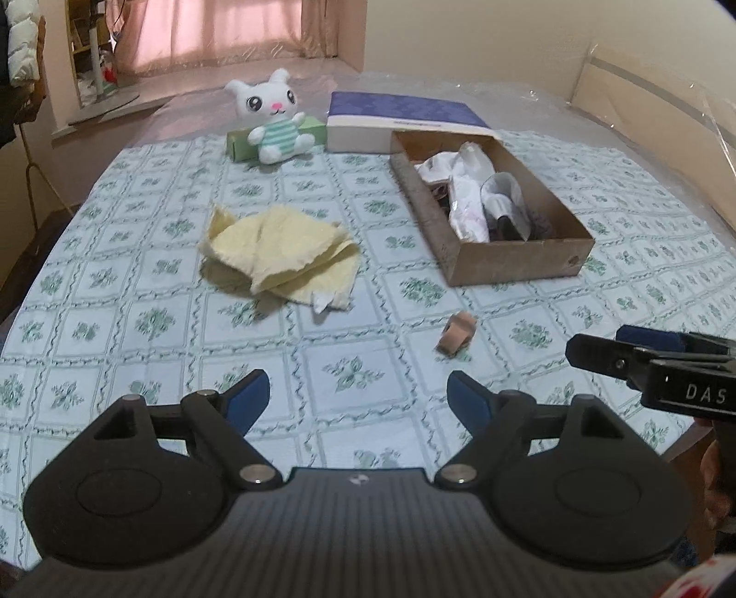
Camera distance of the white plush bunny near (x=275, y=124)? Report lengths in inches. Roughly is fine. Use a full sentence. The white plush bunny near (x=275, y=124) lies at roughly 21 inches from the camera.
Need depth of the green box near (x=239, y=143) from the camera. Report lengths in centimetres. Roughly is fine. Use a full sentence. From the viewpoint of this photo, the green box near (x=239, y=143) is 57 centimetres away.
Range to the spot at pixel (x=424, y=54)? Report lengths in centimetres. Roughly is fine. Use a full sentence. The spot at pixel (x=424, y=54) has a depth from the camera of 120 centimetres.
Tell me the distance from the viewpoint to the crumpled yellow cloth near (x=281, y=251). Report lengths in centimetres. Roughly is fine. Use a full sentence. From the viewpoint of this photo, the crumpled yellow cloth near (x=281, y=251) is 36 centimetres away.
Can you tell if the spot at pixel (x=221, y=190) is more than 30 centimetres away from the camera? yes
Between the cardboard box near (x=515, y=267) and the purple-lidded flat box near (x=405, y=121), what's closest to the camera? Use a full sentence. Between the cardboard box near (x=515, y=267) and the purple-lidded flat box near (x=405, y=121), the one closer to the camera is the cardboard box.
